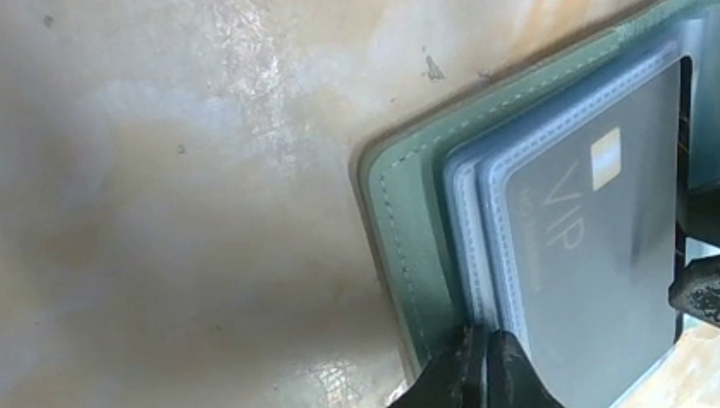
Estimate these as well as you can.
Of the two, the spot at (x=268, y=24) and the spot at (x=674, y=160), the farther is the spot at (x=674, y=160).
Of the spot at (x=377, y=396) and the spot at (x=61, y=181), the shallower in depth is the spot at (x=61, y=181).
The spot at (x=377, y=396) lies at a distance from the spot at (x=674, y=160) of about 8.2 cm.
The distance of the spot at (x=61, y=181) from the spot at (x=579, y=40) is about 9.2 cm.
Seen from the camera, the spot at (x=315, y=216) lies at a depth of 12.1 cm.
Measured from the camera, the spot at (x=305, y=386) is 13.5 cm away.
